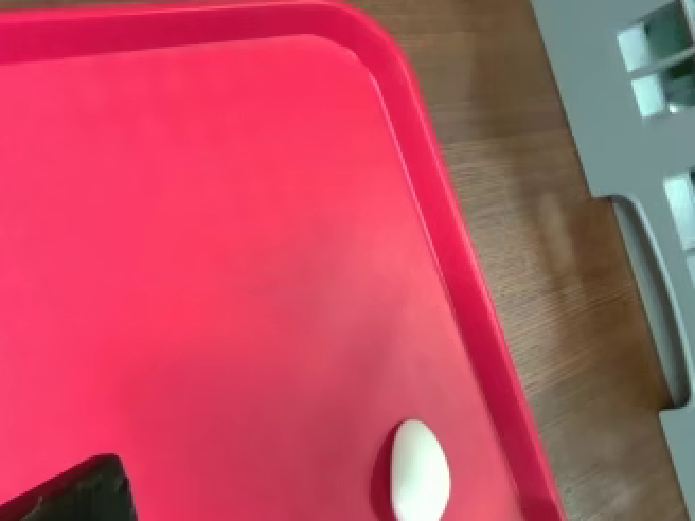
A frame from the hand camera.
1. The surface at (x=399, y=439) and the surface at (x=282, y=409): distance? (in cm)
around 5.9 cm
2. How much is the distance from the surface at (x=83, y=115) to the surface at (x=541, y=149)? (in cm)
around 26.2 cm
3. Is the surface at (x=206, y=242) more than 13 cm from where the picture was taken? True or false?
true
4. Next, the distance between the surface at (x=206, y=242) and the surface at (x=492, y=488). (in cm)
around 19.3 cm
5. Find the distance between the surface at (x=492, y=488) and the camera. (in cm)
around 35.7 cm
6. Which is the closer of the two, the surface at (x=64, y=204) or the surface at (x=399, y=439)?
the surface at (x=64, y=204)
